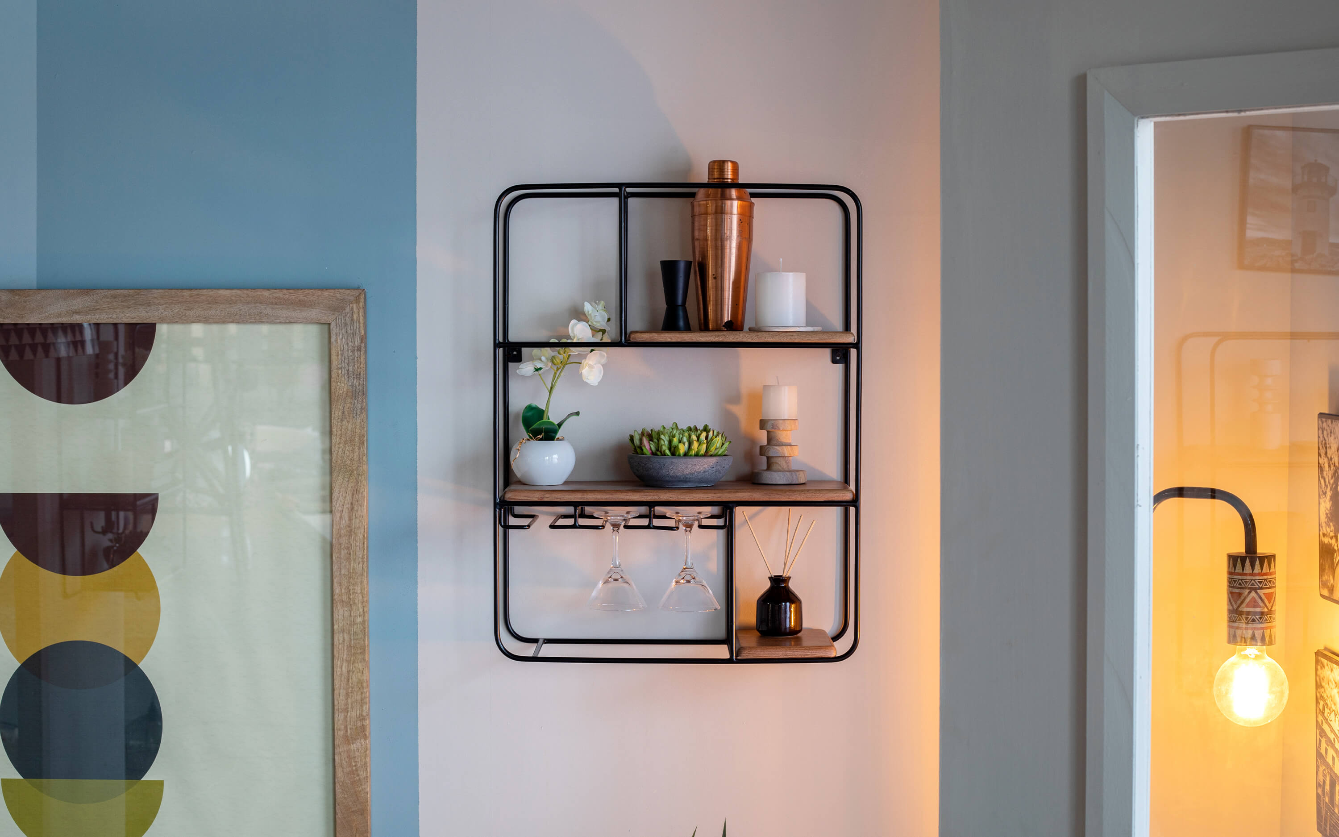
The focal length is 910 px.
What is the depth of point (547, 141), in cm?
144.9
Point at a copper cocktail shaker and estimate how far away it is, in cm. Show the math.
Location: (722, 248)
Edge pixels: (721, 330), (722, 160)
Span in the image = sqrt((722 - 721)^2 + (330 - 160)^2) = 170 px
Actual span: about 25.4 cm
Depth = focal length * actual span / span in the image = 910 * 25.4 / 170 = 136.0 cm
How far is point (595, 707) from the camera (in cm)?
145.9
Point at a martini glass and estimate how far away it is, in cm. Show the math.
Location: (687, 576)
Edge pixels: (686, 512), (690, 612)
Span in the image = sqrt((690 - 686)^2 + (612 - 512)^2) = 100 px
Actual span: about 14.8 cm
Depth = focal length * actual span / span in the image = 910 * 14.8 / 100 = 134.7 cm
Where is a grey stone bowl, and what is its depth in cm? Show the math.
Location: (679, 470)
Edge pixels: (628, 465), (729, 470)
Span in the image = sqrt((729 - 628)^2 + (470 - 465)^2) = 101 px
Actual span: about 14.8 cm
Depth = focal length * actual span / span in the image = 910 * 14.8 / 101 = 133.3 cm
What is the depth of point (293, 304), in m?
1.45
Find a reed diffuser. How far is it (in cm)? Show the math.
Location: (778, 587)
Edge pixels: (777, 635), (788, 509)
Span in the image = sqrt((788 - 777)^2 + (635 - 509)^2) = 126 px
Actual span: about 19.4 cm
Depth = focal length * actual span / span in the image = 910 * 19.4 / 126 = 140.1 cm
